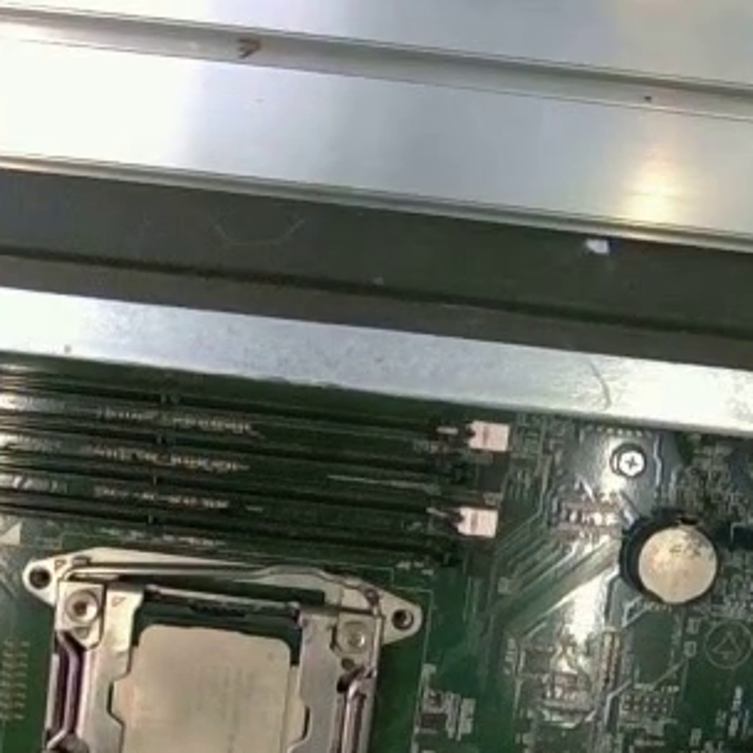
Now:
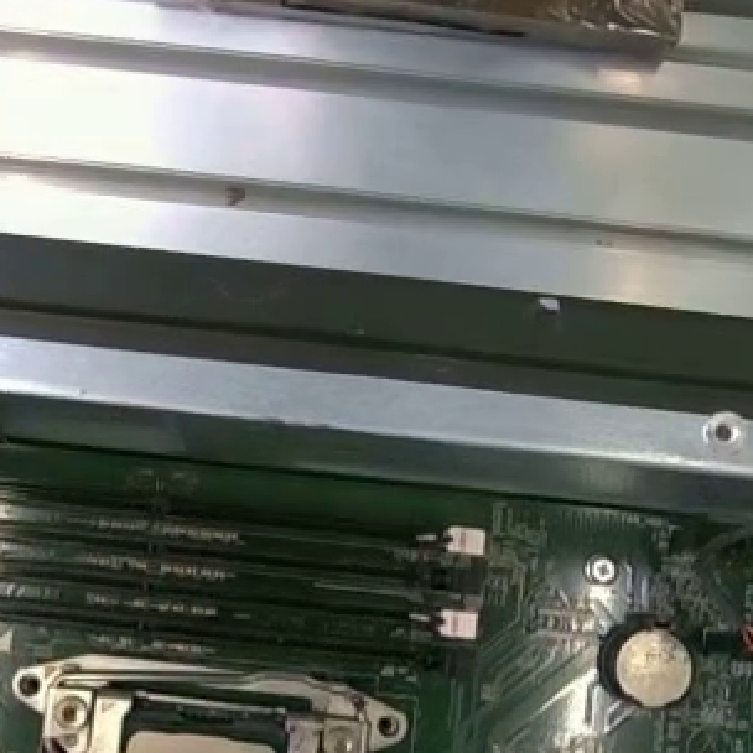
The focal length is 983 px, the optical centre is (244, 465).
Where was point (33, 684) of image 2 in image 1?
[43, 577]
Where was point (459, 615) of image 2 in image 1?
[478, 512]
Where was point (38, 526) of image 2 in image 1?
[42, 417]
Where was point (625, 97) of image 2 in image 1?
out of view
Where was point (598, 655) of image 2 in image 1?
[620, 550]
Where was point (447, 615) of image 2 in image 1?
[466, 512]
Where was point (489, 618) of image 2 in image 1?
[509, 511]
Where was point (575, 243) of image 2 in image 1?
[621, 102]
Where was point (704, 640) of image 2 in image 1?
[731, 535]
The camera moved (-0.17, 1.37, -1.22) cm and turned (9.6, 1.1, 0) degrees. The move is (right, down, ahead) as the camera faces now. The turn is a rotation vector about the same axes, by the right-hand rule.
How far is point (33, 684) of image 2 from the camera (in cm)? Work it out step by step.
Match in image 1: (43, 577)
Lens distortion: small
Corrected for the turn = (43, 577) rotated by (-9.6, -1.1, 0) degrees = (16, 750)
Shift in y = 750 - 684 = 66 px
Pixels from centre = 750 - 465 = 285 px
Depth = (focal length * move down - pixels from centre * move ahead) / shift = (983 * 1.37 - 285 * (-1.22)) / 66 = (1346.71 - (-347.7)) / 66 = 1694.41 / 66 = 25.7 cm
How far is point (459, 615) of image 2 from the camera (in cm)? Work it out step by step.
Match in image 1: (478, 512)
Lens distortion: small
Corrected for the turn = (478, 512) rotated by (-9.6, -1.1, 0) degrees = (463, 679)
Shift in y = 679 - 615 = 64 px
Pixels from centre = 679 - 465 = 214 px
Depth = (focal length * move down - pixels from centre * move ahead) / shift = (983 * 1.37 - 214 * (-1.22)) / 64 = (1346.71 - (-261.08)) / 64 = 1607.79 / 64 = 25.1 cm
